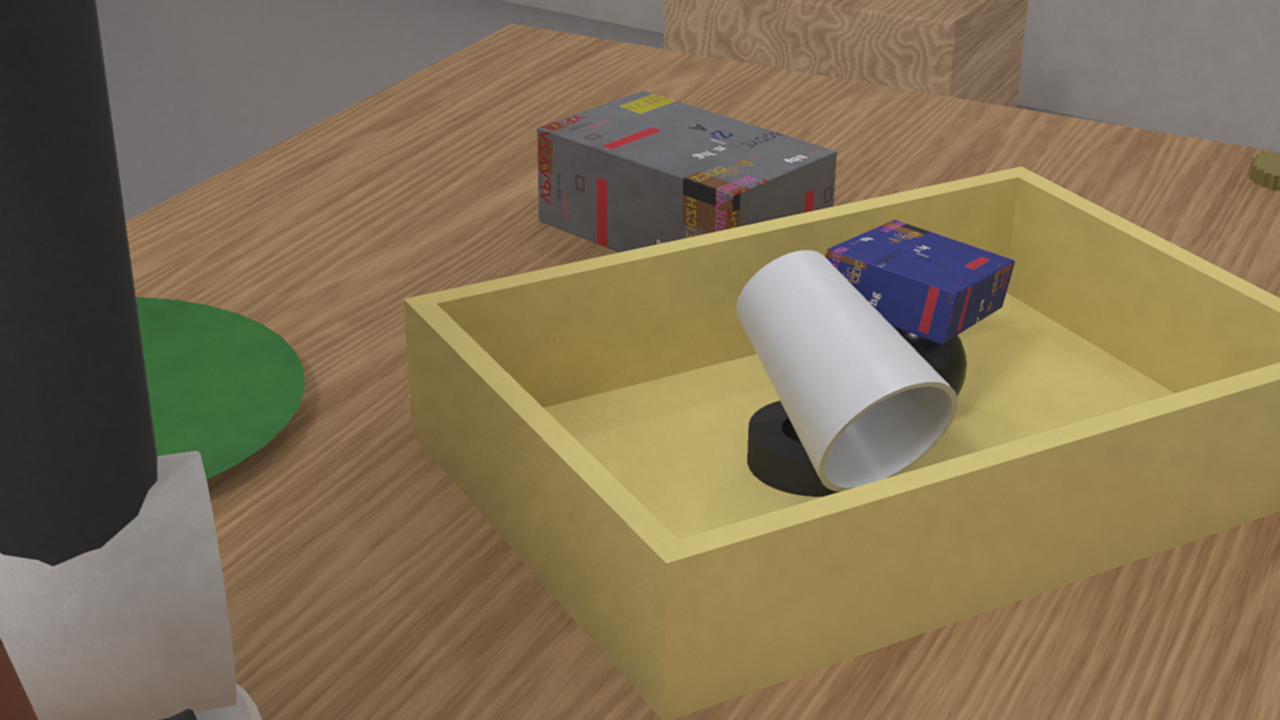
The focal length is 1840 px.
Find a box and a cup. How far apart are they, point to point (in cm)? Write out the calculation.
Box: at (923, 279), depth ≈ 88.4 cm
Cup: at (842, 372), depth ≈ 81.8 cm
Gap across the image ≈ 6.4 cm
Depth gap = 88.4 − 81.8 = 6.6 cm
Straight-line distance = √(gap across the image² + depth gap²) = √(6.4² + 6.6²) = 9.2 cm
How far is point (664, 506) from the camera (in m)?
0.865
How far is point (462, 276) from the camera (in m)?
1.097
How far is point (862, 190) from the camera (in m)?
1.222
